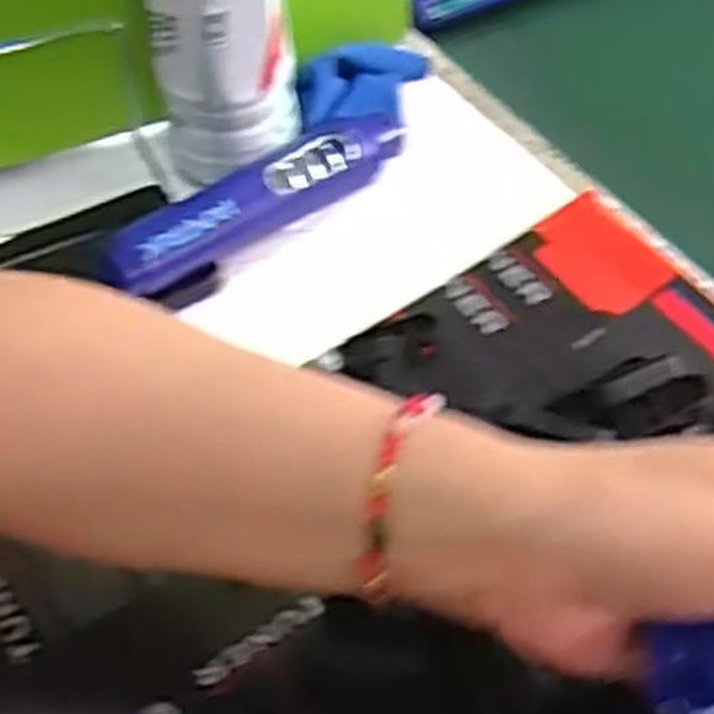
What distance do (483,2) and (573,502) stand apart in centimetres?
48.0

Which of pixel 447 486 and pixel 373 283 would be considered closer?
pixel 447 486

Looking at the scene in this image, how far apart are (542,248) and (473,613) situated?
10.18 inches

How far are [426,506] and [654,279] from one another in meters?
0.255

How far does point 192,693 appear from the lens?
0.410m

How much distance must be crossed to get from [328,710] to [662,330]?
21.8 centimetres

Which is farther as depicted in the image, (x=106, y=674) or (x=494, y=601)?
(x=106, y=674)

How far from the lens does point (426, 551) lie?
0.304 meters

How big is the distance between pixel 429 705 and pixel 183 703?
0.088 meters

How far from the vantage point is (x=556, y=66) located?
2.275 ft

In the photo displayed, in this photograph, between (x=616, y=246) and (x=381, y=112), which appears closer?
(x=616, y=246)

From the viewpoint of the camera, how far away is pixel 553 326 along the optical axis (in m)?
0.502

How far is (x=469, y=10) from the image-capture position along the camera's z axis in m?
0.676

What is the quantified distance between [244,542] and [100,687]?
0.119 metres

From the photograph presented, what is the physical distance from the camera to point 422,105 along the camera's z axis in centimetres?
60.9

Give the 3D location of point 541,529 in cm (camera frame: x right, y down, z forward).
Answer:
(4.8, 4.3, 28.4)

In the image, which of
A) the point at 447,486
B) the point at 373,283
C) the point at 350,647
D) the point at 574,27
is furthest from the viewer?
the point at 574,27

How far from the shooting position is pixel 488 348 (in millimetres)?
499

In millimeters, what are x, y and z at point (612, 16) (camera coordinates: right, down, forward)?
(173, -229, 694)

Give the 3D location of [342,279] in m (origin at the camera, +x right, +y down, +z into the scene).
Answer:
(-0.007, -0.042, 0.567)

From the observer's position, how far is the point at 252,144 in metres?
0.543

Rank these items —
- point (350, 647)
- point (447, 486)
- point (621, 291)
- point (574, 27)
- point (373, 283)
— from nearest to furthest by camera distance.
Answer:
point (447, 486) → point (350, 647) → point (621, 291) → point (373, 283) → point (574, 27)

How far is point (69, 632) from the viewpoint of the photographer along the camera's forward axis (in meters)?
0.425
